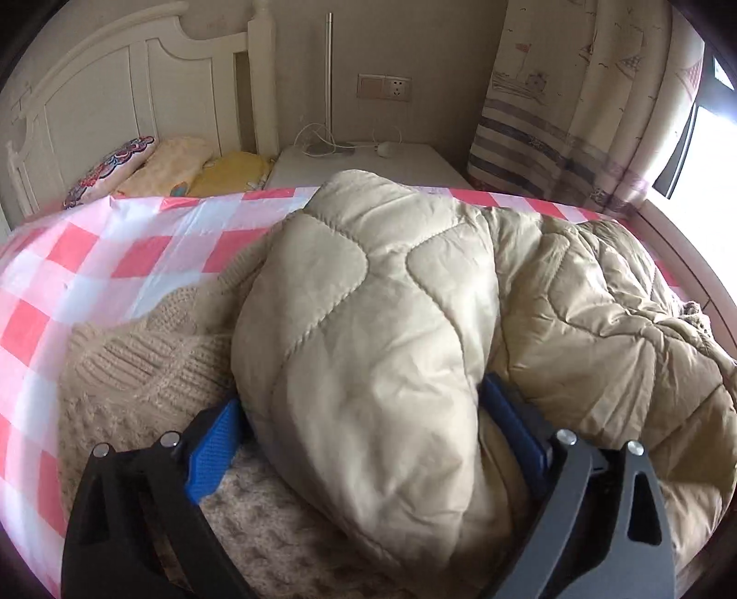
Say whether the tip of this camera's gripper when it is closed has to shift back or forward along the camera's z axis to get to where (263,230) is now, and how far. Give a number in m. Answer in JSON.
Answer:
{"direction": "forward", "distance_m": 0.098}

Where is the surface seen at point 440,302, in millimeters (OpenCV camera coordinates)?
(24, 0, 92)

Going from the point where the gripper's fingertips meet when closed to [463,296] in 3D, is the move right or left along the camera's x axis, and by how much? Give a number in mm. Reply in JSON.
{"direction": "right", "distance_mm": 34}

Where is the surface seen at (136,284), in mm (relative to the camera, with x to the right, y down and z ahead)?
(-194, -14, 179)

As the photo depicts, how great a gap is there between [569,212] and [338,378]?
0.41 metres

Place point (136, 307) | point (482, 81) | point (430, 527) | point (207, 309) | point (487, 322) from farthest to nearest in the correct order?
point (482, 81) → point (136, 307) → point (207, 309) → point (487, 322) → point (430, 527)

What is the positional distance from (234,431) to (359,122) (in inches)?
37.30

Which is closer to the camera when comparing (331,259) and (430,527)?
(430,527)

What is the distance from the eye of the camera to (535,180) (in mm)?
600

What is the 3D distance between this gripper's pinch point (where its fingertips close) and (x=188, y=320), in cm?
10.4

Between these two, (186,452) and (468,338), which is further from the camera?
(468,338)

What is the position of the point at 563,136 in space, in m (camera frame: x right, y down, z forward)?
(0.449, -0.383, 0.457)

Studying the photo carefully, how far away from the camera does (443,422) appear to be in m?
0.07

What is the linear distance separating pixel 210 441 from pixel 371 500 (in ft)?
0.17

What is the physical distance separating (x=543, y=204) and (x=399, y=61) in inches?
28.15

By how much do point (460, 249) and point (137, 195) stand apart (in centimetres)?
72.2

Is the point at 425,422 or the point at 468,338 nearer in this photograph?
the point at 425,422

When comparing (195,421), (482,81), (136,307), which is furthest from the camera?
(482,81)

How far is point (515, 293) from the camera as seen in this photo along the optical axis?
121 mm

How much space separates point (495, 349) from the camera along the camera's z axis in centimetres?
11.2

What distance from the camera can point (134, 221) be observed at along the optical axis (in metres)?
0.23

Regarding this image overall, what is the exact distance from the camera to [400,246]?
104mm

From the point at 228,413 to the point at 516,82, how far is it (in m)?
0.84

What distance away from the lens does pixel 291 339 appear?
0.08 m

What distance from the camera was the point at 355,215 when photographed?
0.370 ft

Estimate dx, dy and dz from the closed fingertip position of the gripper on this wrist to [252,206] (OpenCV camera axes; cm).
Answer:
(-11.6, -13.0, 12.6)

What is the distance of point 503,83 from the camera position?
0.52 meters
